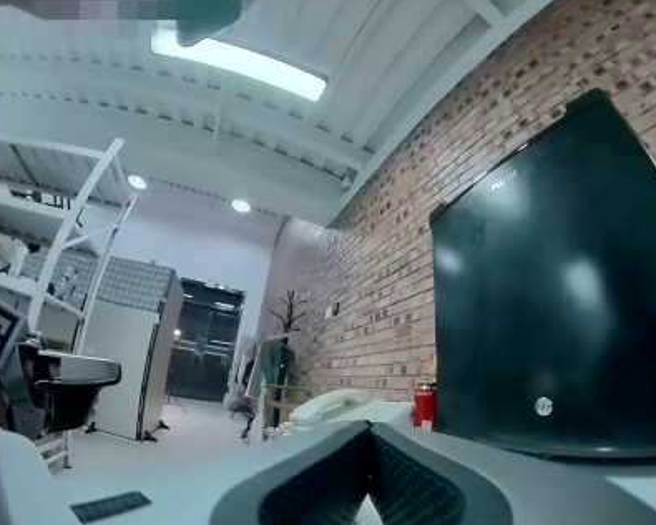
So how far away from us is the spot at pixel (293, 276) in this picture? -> 384.7 centimetres
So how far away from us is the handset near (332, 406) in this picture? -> 44.0 centimetres
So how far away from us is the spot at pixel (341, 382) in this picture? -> 151.2 centimetres
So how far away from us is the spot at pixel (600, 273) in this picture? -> 17.9 centimetres
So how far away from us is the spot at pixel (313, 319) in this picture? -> 239.8 centimetres
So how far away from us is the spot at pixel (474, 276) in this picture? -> 36.4 centimetres
